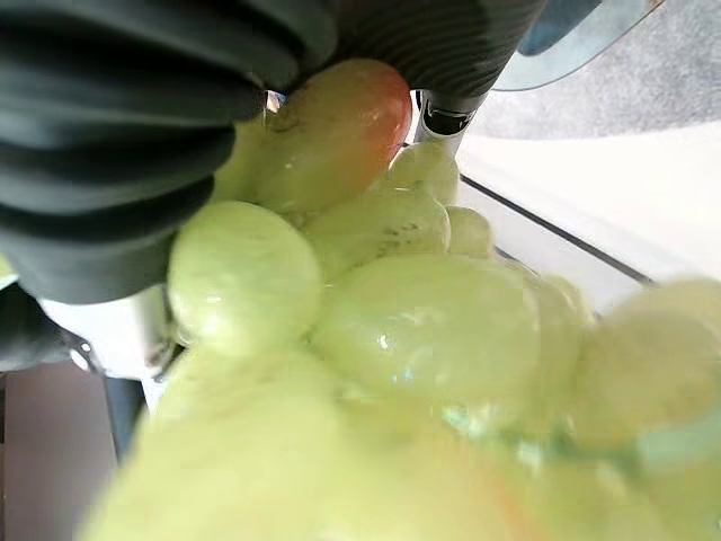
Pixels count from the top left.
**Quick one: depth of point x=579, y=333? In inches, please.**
Approx. 2.4 in

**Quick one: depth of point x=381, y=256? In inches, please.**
Approx. 2.4 in

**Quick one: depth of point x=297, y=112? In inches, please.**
Approx. 2.5 in

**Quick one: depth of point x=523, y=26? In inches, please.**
Approx. 2.9 in

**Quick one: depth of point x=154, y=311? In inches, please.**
Approx. 2.3 in

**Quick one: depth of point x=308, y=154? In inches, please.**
Approx. 2.4 in

